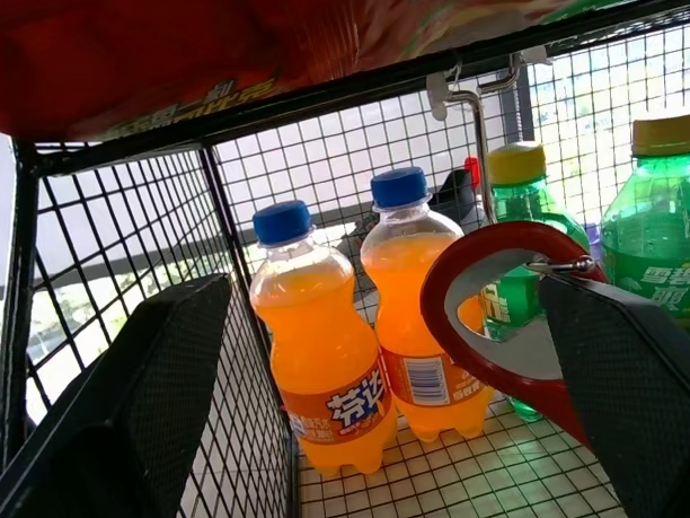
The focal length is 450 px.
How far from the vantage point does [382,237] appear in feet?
0.76

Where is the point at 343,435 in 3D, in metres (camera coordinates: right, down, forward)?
(-0.001, 0.092, 0.232)

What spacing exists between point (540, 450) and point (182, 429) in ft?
0.74

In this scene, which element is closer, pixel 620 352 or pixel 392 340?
pixel 620 352

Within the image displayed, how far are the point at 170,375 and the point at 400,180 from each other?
0.17 meters

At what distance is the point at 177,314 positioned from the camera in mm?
74

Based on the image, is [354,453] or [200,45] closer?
[200,45]

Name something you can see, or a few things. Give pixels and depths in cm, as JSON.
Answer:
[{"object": "red bottle opener", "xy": [495, 313], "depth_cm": 23.7}]

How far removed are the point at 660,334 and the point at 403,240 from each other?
0.17 metres

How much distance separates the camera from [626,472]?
71 millimetres

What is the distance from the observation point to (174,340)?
0.233 ft

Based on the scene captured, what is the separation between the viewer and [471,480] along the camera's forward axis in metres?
0.23

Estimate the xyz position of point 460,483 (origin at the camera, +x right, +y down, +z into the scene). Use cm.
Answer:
(6.1, 11.8, 23.2)

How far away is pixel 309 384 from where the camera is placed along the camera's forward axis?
0.22 meters

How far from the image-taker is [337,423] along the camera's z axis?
229 millimetres

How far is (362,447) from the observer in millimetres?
237

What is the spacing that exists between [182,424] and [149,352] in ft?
0.05
